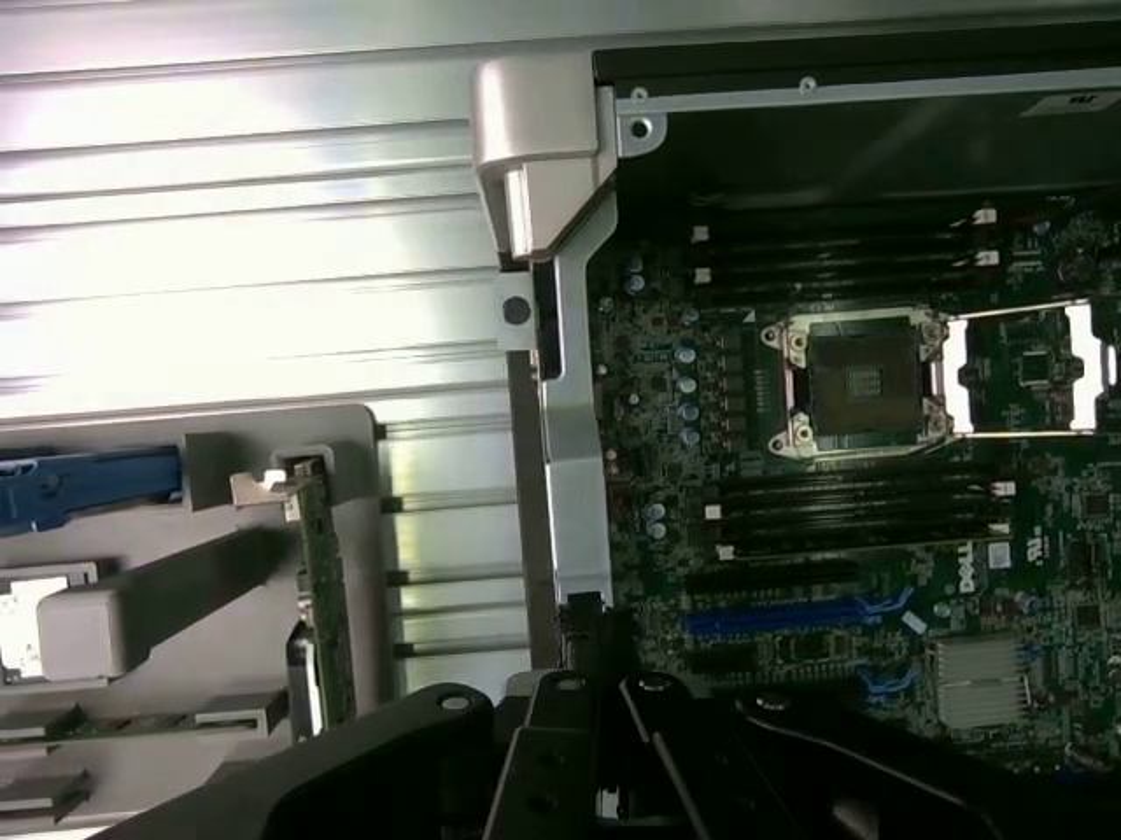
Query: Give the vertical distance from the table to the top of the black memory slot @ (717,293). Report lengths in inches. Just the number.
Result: 0.9
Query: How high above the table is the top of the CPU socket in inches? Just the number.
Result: 1.0
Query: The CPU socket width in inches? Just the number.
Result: 3.1
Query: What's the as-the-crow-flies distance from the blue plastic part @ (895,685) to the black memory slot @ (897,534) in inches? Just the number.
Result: 3.0
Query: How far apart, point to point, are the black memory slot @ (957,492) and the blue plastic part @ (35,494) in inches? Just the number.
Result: 15.8
